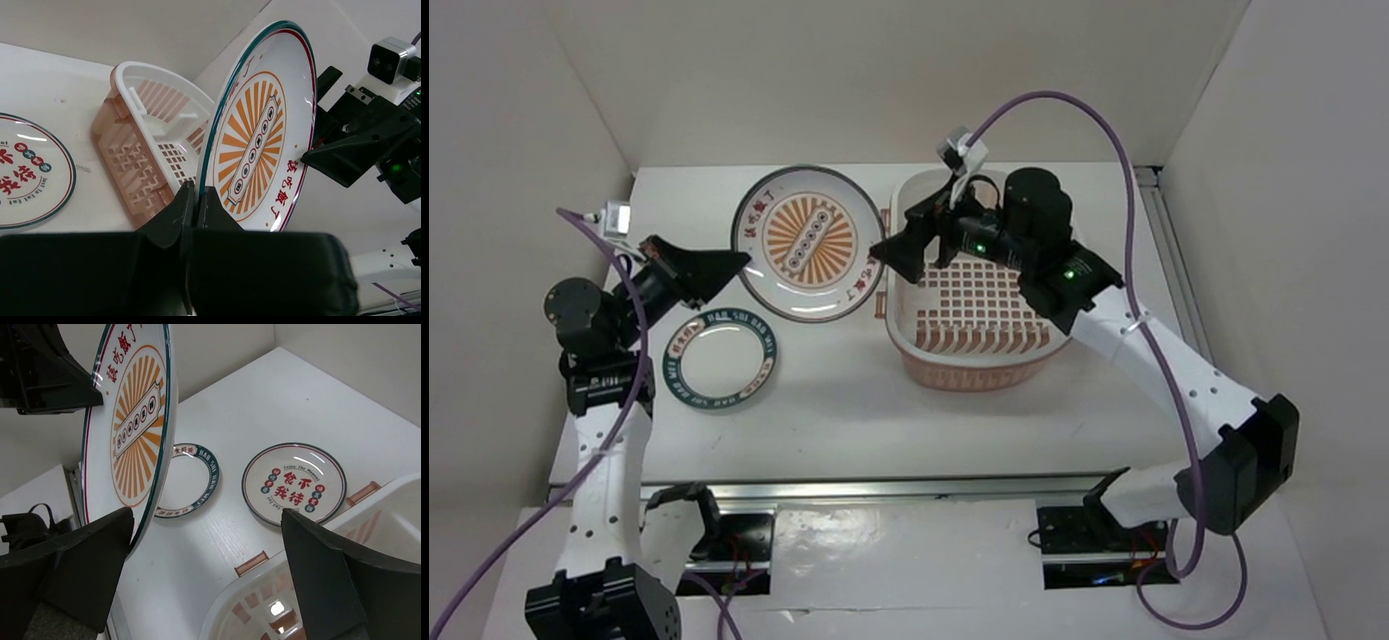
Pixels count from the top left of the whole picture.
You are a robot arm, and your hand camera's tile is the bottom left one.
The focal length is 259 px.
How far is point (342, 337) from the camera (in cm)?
58.0
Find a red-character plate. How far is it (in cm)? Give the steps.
Position in the image: (293, 484)
Edge pixels: (241, 489), (344, 479)
Size in the image = √((344 - 241)² + (489 - 479)²) = 103 px
Actual size ≈ 20.0 cm
Distance = focal length × actual size / size in the image = 259 × 20.0 / 103 = 50.3 cm
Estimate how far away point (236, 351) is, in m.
0.763
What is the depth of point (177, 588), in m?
0.470
